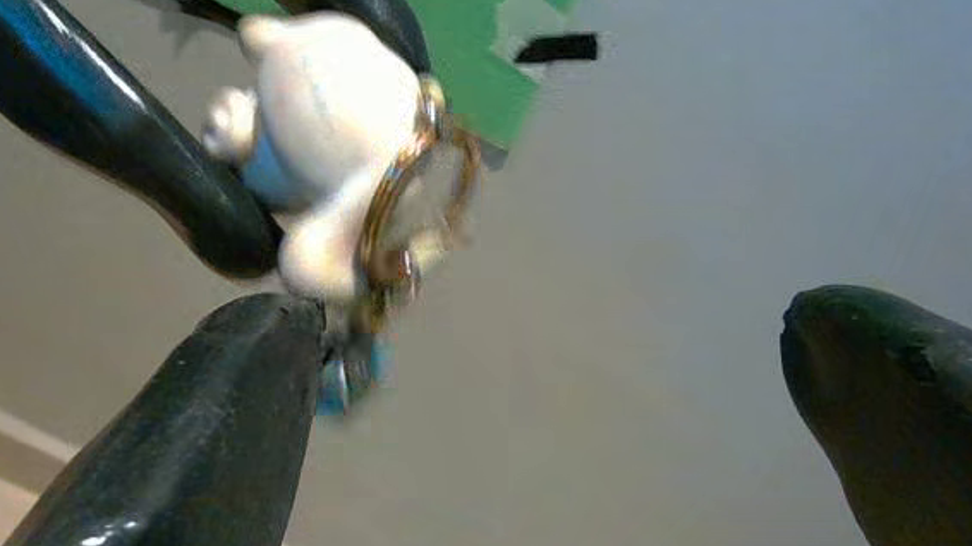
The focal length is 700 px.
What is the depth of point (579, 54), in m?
0.46
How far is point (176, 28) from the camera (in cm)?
51.2
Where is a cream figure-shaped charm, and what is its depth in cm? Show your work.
Position in the image: (342, 139)
Endpoints: (255, 82), (439, 260)
Apparent span = √((439 - 255)² + (260 - 82)²) = 256 px
True span ≈ 4.1 cm
Depth = focal length · true span / apparent span = 700 · 4.1 / 256 = 11.2 cm
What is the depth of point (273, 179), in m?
0.11
